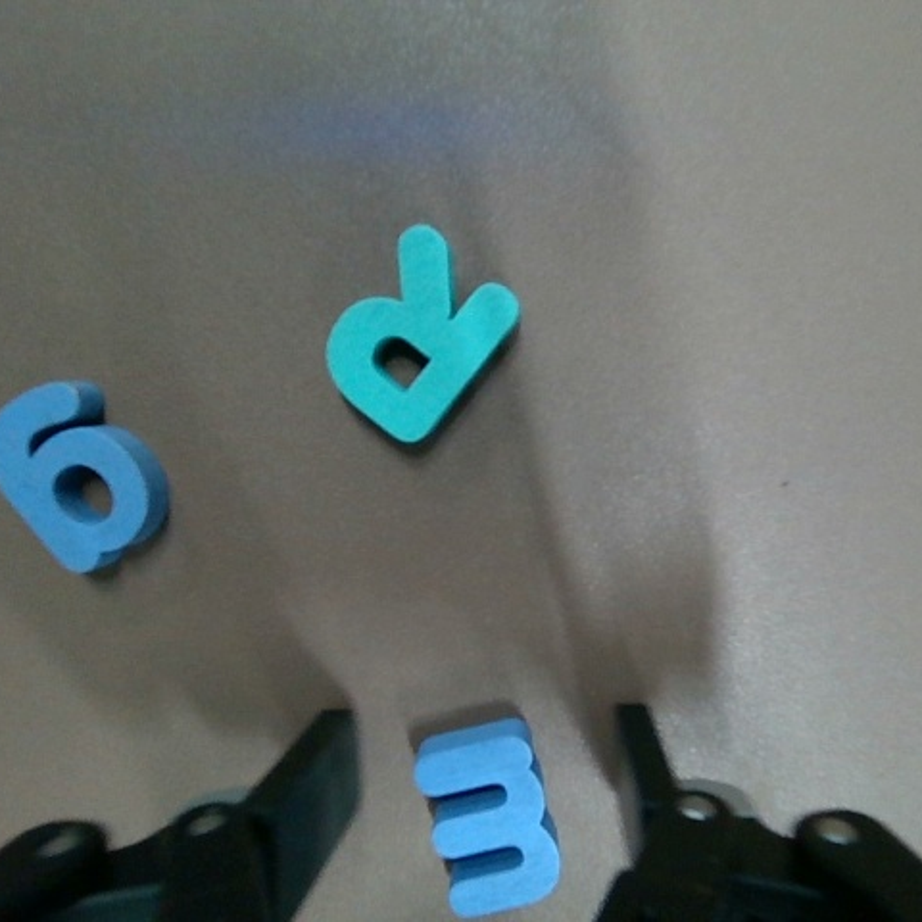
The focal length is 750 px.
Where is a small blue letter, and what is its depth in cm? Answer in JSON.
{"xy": [485, 811], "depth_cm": 14.7}
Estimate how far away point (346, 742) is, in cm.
14.9
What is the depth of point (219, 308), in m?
0.140
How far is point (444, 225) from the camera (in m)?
0.139
